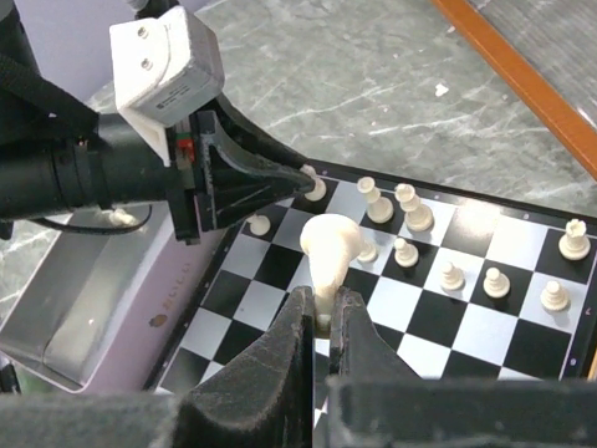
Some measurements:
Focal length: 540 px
For the spot at column 229, row 157 and the spot at column 292, row 324, how much farther from the camera is the first? Answer: 0.209 meters
From the camera, how far is the spot at column 361, row 111? Answer: 0.465 meters
How far from the camera would you say the spot at column 346, row 44 is? Answer: 0.513 meters
